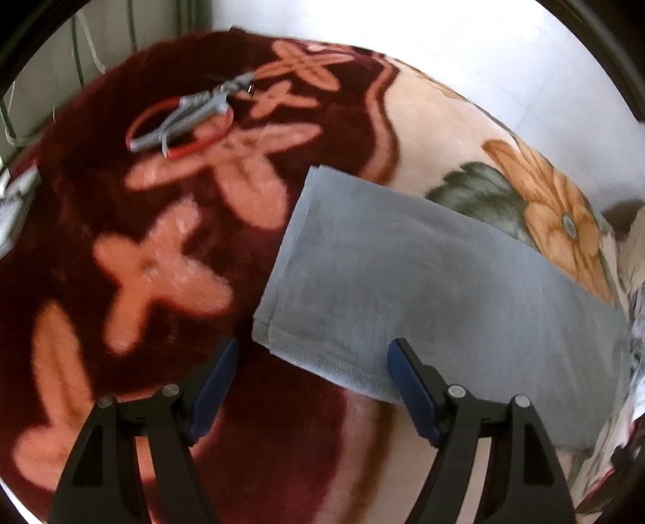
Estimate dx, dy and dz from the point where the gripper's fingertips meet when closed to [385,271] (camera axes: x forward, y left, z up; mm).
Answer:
(12, -44, 37)

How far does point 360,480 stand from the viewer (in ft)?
0.29

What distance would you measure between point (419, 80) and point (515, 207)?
284mm

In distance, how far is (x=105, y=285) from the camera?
11.1cm

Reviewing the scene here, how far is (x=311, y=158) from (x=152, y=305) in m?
0.16

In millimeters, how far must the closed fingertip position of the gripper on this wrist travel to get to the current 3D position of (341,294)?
29

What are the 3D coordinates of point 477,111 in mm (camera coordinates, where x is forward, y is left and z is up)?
(327, -328, 324)

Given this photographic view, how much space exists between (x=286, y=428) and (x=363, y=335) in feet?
0.20

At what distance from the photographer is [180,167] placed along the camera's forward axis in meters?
0.16

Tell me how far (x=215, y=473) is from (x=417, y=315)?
0.14m

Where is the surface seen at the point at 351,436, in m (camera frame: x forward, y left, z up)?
(0.101, -0.019, -0.079)

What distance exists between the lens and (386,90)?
0.909 feet

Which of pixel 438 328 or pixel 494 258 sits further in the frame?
pixel 494 258

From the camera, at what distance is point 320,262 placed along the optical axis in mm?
139

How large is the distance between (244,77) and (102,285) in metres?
0.32

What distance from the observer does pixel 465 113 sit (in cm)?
30.5

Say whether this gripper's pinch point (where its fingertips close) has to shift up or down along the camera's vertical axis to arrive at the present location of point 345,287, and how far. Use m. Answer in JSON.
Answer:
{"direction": "up", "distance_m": 0.028}

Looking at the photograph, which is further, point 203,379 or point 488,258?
point 488,258

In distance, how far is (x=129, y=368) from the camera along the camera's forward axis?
96 mm

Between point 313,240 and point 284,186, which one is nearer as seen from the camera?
point 313,240

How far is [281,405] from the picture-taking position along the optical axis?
0.344 ft

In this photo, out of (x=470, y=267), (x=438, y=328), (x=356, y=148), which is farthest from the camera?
(x=356, y=148)

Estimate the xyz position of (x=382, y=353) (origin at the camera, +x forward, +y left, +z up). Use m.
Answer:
(0.121, -0.036, -0.041)

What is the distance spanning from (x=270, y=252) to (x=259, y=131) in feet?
0.45

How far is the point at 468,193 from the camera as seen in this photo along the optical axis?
0.22 metres

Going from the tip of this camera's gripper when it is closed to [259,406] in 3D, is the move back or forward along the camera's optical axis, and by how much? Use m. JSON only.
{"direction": "back", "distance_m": 0.028}

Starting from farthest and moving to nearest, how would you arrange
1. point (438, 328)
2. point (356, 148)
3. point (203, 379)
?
point (356, 148) → point (438, 328) → point (203, 379)
